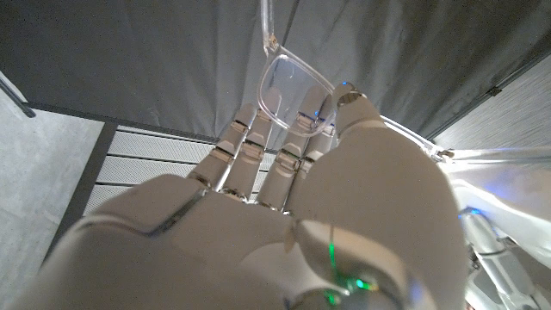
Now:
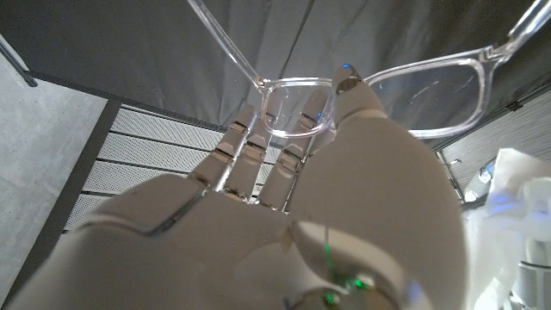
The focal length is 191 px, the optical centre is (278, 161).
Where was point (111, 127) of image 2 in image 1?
[108, 151]
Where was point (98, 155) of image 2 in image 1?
[97, 179]
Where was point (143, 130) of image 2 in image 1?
[140, 150]
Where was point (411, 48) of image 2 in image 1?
[390, 47]
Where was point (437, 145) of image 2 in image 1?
[428, 135]
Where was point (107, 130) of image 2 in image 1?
[104, 153]
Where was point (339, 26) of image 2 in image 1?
[321, 32]
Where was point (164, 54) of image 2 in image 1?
[158, 74]
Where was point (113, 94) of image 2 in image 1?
[109, 116]
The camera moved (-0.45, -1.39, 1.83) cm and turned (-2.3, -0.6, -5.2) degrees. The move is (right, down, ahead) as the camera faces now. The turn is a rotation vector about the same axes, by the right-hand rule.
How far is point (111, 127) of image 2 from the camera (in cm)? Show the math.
Match in image 1: (108, 151)
Lens distortion: small
Without the rotation = (108, 151) rotated by (2.3, 0.6, 5.2) degrees = (113, 128)
Parallax in x = 113 - 111 = 2 px, too small to triangulate
Estimated depth ≈ 126.7 cm
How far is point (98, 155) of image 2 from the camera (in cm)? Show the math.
Match in image 1: (97, 179)
Lens distortion: small
Without the rotation = (97, 179) rotated by (2.3, 0.6, 5.2) degrees = (100, 155)
Parallax in x = 100 - 98 = 2 px, too small to triangulate
Estimated depth ≈ 117.4 cm
